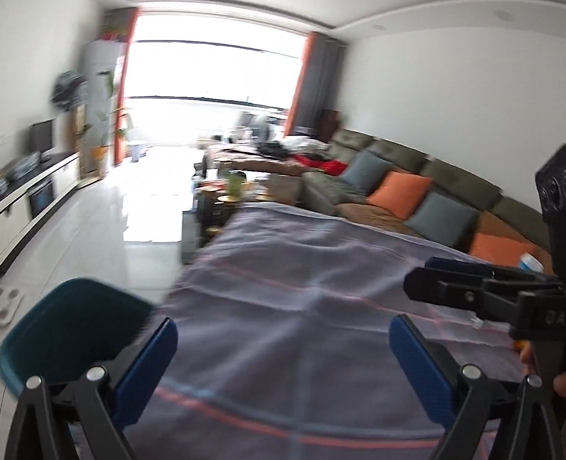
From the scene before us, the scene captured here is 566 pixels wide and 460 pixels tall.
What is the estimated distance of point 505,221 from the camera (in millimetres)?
1218

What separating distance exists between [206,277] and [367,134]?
316.4cm

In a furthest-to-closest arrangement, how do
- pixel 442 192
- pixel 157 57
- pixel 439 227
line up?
1. pixel 157 57
2. pixel 442 192
3. pixel 439 227

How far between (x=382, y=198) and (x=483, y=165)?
90.9cm

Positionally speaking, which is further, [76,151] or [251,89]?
[251,89]

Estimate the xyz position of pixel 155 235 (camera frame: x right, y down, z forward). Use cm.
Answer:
(-90.4, 3.4, 170.7)

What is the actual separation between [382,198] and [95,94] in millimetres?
3249

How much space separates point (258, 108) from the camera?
4.51m

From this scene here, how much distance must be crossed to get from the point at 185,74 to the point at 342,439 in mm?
4987

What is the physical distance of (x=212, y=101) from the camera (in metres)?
4.19

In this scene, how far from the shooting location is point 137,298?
277mm

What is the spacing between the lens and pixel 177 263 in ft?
4.82

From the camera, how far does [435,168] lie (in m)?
1.82

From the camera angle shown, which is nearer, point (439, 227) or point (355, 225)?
point (355, 225)

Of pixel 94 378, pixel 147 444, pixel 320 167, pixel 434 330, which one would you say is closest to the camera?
pixel 94 378

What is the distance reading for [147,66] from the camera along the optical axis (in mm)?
3422

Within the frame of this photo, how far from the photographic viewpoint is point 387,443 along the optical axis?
124 mm

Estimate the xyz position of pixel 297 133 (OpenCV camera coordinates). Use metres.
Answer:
(0.208, -1.393, 3.597)

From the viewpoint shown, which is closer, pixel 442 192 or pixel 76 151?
pixel 442 192

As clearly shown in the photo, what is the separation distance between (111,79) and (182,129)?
1.97 m

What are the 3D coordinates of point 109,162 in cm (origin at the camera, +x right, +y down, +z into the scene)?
(-222.2, -90.3, 275.3)

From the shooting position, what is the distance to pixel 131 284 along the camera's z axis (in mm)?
1207

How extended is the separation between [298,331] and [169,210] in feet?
7.16
